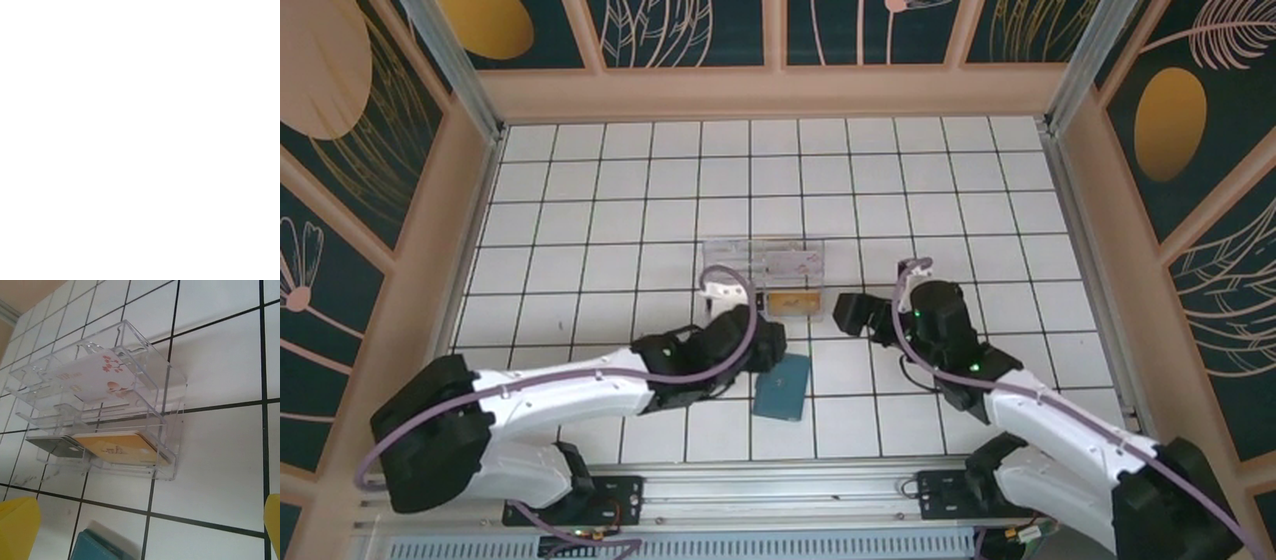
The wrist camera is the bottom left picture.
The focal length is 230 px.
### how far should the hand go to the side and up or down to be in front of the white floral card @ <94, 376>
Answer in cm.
left: 4.7 centimetres / up: 1.9 centimetres

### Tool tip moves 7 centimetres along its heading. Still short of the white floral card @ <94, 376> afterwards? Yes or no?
yes

